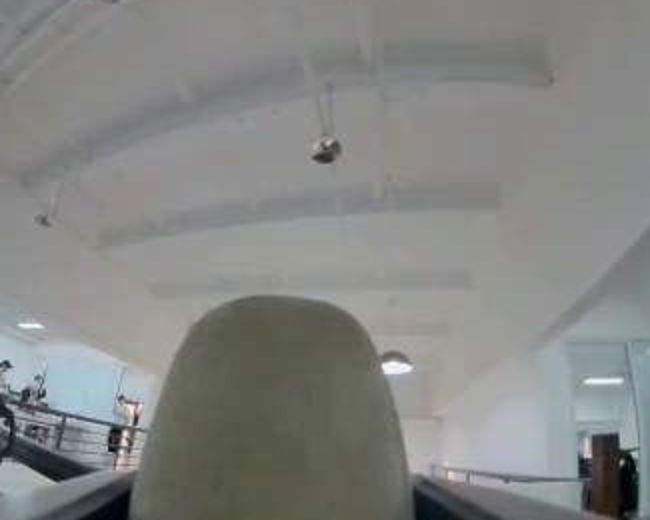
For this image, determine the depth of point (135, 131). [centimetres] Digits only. 270.8
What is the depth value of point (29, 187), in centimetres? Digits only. 305.7
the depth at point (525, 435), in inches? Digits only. 109.5
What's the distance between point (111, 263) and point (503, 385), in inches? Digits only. 255.5
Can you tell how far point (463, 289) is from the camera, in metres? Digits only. 4.466
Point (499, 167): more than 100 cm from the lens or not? Yes.
